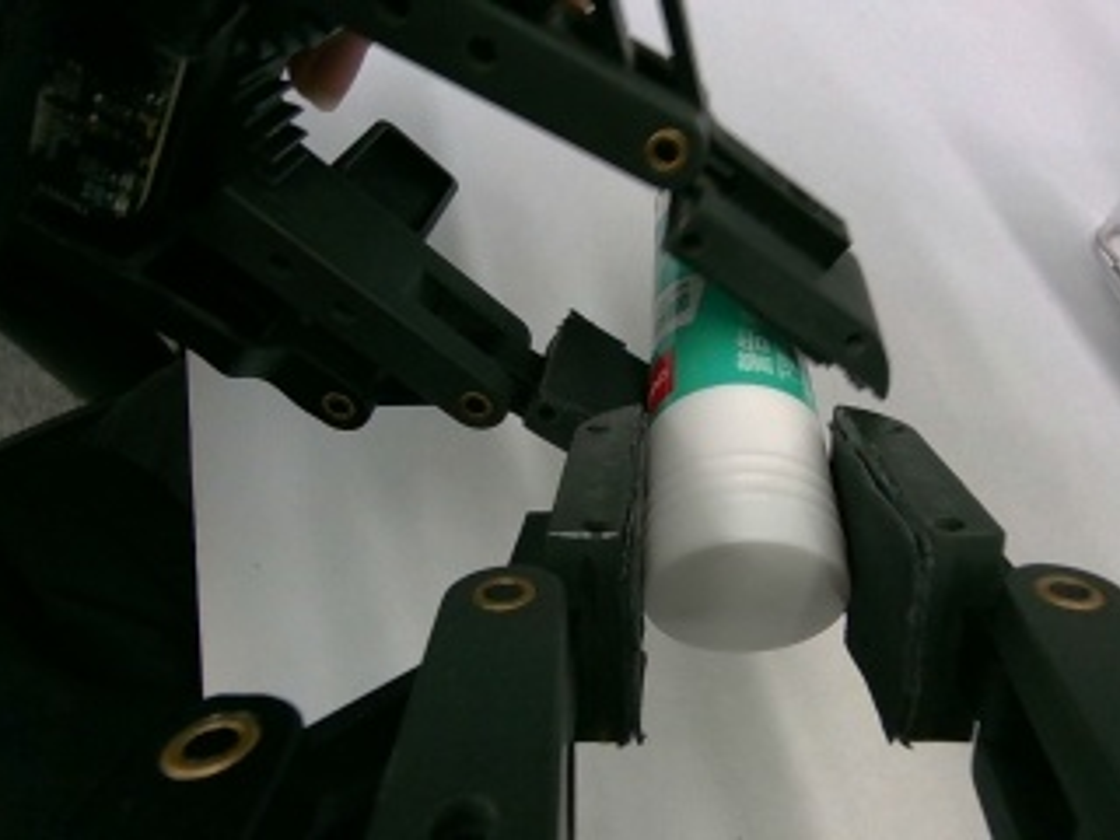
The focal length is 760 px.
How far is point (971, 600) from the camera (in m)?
0.068
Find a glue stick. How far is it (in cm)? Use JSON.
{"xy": [747, 558], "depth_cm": 7.5}
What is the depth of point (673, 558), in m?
0.076
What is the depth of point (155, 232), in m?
0.102
